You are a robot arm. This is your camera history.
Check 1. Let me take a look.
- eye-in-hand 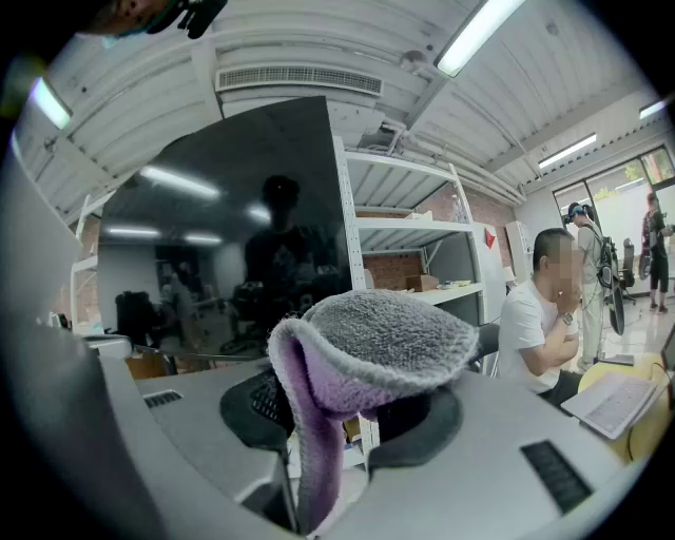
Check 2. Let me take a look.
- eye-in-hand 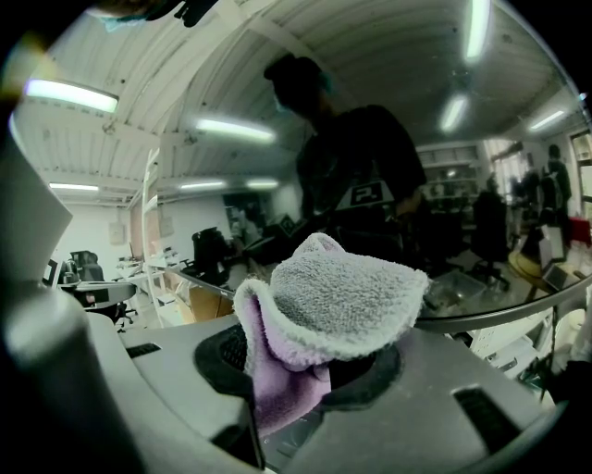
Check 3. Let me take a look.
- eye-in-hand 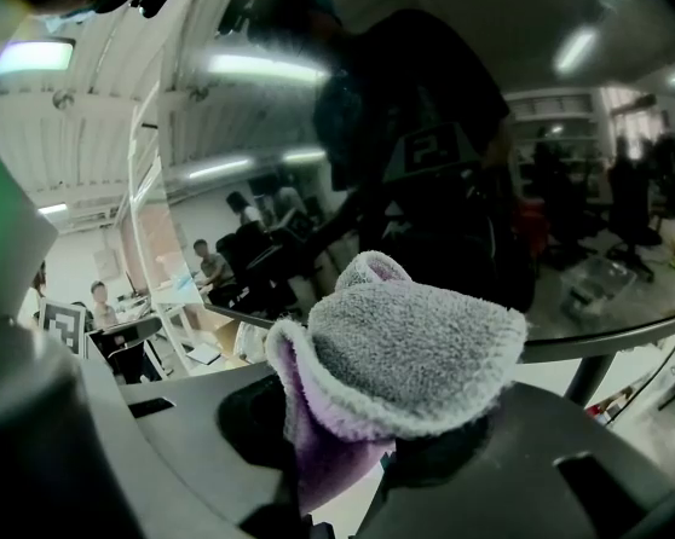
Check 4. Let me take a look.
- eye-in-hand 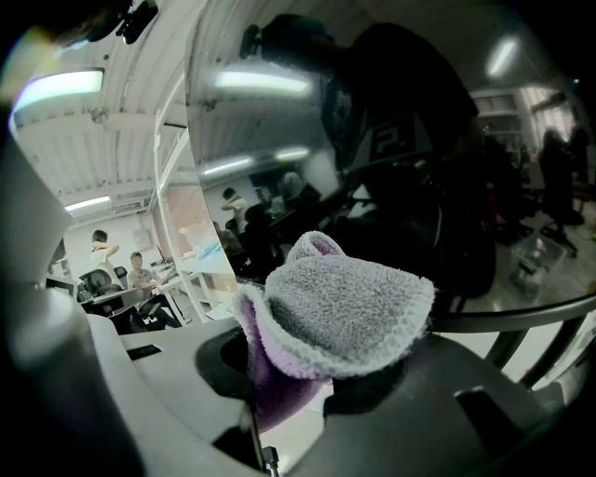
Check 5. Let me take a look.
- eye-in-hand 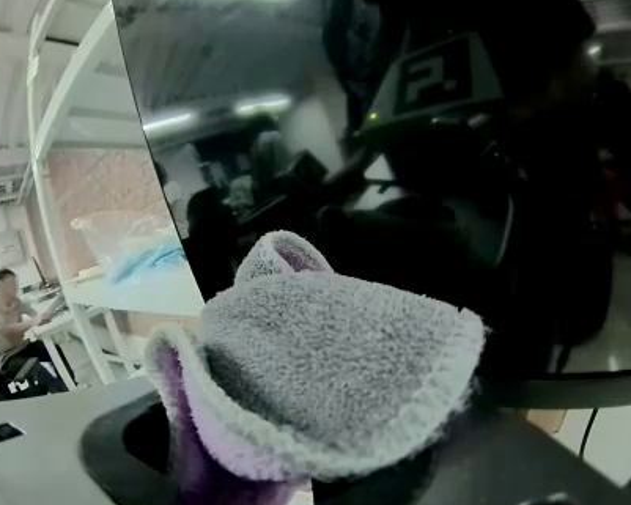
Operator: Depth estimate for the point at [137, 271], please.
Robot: 26.8 cm
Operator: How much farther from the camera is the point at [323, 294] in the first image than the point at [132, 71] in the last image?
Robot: 21.1 cm
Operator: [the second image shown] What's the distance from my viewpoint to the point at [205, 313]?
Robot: 67.4 cm
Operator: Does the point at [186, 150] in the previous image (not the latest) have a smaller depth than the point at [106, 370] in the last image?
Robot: yes
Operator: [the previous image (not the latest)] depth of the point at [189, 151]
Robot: 38.4 cm
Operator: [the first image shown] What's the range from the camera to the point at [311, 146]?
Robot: 31.7 cm
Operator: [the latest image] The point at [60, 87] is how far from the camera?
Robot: 24.1 cm
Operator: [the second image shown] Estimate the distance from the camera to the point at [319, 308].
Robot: 5.7 cm
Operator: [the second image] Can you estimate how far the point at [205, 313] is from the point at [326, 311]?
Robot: 93.7 cm
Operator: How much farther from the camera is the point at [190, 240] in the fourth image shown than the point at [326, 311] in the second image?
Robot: 33.8 cm
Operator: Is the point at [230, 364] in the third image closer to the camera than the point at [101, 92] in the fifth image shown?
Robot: no
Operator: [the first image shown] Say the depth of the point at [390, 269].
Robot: 140.7 cm
